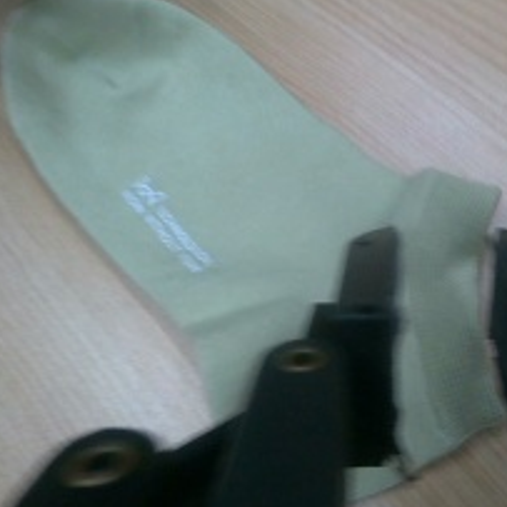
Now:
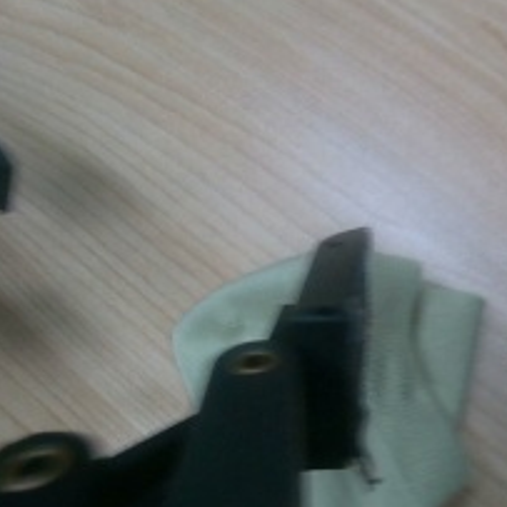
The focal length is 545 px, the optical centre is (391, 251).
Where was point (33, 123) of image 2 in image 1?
out of view
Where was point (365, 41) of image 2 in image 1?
out of view
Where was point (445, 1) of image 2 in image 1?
out of view
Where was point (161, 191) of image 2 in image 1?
out of view
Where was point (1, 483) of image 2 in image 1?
on the gripper
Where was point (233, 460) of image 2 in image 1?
on the gripper
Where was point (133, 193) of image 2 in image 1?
out of view
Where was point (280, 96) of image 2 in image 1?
out of view
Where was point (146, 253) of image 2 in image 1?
out of view
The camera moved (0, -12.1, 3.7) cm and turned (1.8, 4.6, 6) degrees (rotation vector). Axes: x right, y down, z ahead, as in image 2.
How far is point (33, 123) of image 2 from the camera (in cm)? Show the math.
In image 1: out of view, so can't triangulate
Depth ≈ 21.3 cm
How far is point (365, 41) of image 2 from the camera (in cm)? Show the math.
In image 1: out of view, so can't triangulate
Depth ≈ 22.5 cm
